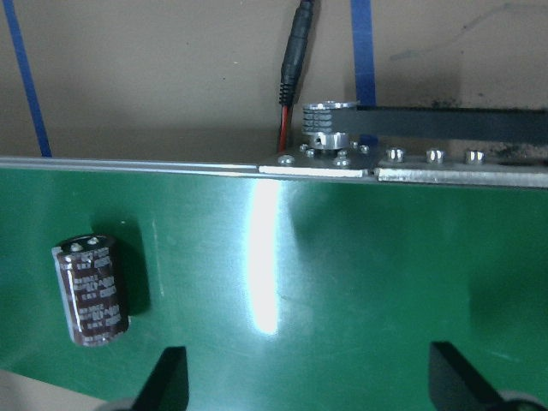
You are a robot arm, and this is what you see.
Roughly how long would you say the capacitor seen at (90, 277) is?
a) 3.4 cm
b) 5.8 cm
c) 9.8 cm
b

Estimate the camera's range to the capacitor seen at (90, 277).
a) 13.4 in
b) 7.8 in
b

